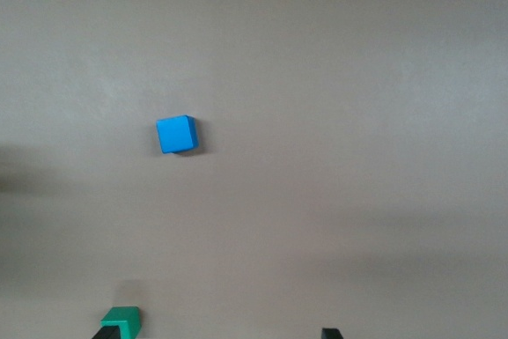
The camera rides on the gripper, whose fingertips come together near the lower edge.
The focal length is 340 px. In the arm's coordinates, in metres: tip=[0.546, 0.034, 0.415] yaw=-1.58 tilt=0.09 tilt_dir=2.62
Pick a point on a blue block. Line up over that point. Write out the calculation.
Blue block: pixel (177, 131)
Spot straight below the gripper: (248, 200)
Error right in the picture: about -0.103 m
Error up in the picture: about 0.112 m
Picture right, in the arm's axes = (cos(yaw), sin(yaw)) = (cos(-1.58), sin(-1.58)) = (-0.009, -1.000)
Picture up, in the arm's axes = (-sin(yaw), cos(yaw)) = (1.000, -0.009)
Move = error right * picture right + error up * picture up = -0.103 * (-0.009, -1.000) + 0.112 * (1.000, -0.009) = (0.113, 0.102) m
New position = tip + move = (0.546, 0.034) + (0.113, 0.102) = (0.659, 0.136) m
Distance to move = sqrt(0.113^2 + 0.102^2) = 0.152 m
Lined up before the move (within 0.02 m)? 0.152 >= 0.02, so no
